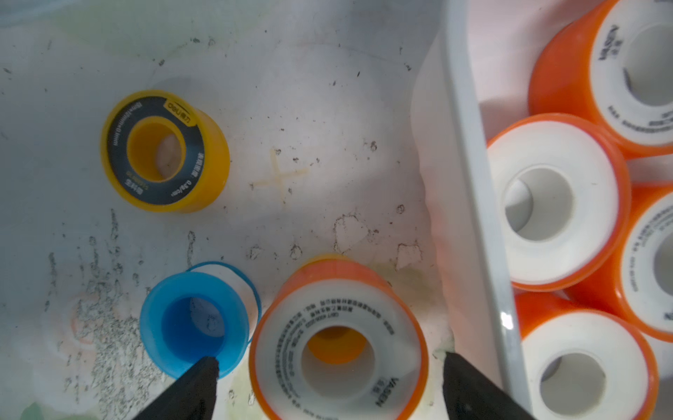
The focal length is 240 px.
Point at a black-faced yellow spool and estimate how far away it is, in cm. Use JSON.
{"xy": [164, 151], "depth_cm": 12.8}
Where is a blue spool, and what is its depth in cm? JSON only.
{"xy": [176, 343], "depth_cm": 12.1}
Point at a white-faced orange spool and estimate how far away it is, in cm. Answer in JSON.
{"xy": [590, 362], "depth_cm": 11.0}
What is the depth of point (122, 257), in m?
0.134
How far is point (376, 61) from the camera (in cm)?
12.5
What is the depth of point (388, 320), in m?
0.088
